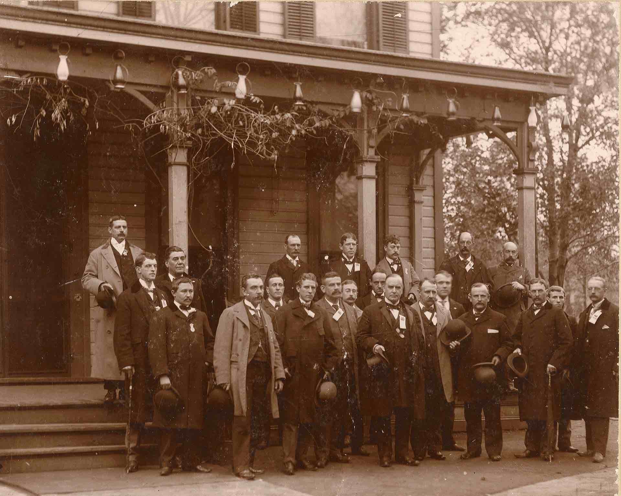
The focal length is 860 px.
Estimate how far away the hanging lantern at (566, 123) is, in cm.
1168.8
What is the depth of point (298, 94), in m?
10.430
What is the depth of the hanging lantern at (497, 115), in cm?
1186.7
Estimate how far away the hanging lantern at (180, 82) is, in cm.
983.6
